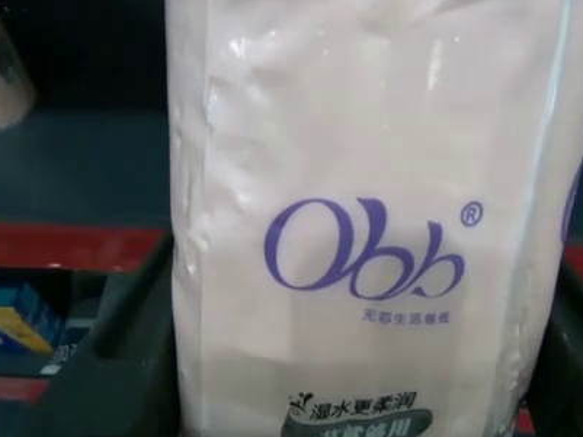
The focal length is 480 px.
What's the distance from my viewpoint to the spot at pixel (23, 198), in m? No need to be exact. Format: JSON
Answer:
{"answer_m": 0.41}
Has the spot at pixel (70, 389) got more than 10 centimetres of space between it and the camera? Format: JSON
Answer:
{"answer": false}
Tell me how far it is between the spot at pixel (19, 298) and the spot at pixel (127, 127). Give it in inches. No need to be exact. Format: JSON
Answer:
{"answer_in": 15}
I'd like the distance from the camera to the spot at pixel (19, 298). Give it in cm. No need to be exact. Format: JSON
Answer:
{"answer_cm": 68}
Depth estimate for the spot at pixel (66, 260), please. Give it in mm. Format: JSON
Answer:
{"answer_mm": 406}
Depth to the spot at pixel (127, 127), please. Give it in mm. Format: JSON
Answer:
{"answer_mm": 462}
